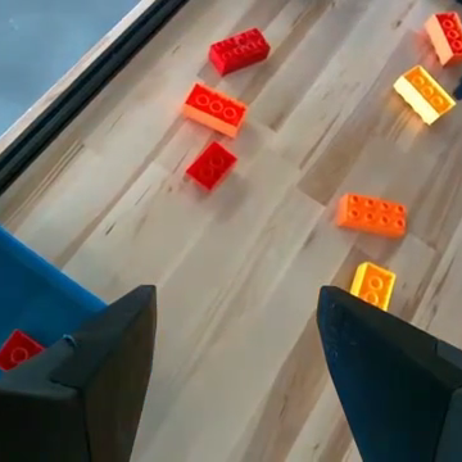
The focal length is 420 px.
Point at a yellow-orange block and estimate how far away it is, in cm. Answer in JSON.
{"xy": [430, 102], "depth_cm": 47.4}
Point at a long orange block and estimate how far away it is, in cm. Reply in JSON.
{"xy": [211, 108], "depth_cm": 44.3}
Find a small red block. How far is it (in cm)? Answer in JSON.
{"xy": [19, 348], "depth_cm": 34.4}
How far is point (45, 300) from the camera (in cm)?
38.3
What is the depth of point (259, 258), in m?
0.419
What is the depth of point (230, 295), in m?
0.404
